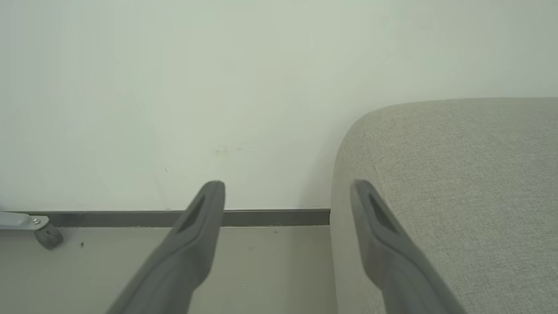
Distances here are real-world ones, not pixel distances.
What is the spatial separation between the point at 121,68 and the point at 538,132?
0.635m

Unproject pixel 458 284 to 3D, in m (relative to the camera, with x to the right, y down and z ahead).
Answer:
(0.133, 0.094, 0.218)

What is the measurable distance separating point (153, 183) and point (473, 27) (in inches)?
26.69

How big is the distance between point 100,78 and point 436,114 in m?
0.569

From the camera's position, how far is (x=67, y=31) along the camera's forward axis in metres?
0.561

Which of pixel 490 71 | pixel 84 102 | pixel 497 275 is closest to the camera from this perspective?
pixel 497 275

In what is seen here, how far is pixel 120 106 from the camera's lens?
627 millimetres

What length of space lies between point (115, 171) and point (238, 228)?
29.9 cm

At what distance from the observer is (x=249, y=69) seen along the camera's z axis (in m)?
0.562

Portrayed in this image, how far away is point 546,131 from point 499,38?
0.218 meters

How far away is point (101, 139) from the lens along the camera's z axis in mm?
671

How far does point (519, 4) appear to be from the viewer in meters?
0.456

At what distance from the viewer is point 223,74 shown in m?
0.573

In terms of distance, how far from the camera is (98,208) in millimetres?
780

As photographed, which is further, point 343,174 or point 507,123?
point 343,174

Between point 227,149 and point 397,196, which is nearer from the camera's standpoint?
point 397,196

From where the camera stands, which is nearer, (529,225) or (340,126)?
(529,225)

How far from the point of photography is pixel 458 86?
532mm

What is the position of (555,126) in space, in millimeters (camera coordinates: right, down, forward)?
(325, -37, 348)

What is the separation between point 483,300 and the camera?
8.01 inches

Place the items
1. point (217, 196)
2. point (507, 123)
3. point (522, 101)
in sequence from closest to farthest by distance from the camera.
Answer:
1. point (217, 196)
2. point (507, 123)
3. point (522, 101)

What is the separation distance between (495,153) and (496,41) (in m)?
0.271

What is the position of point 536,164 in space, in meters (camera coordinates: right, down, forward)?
(0.256, 0.006, 0.295)
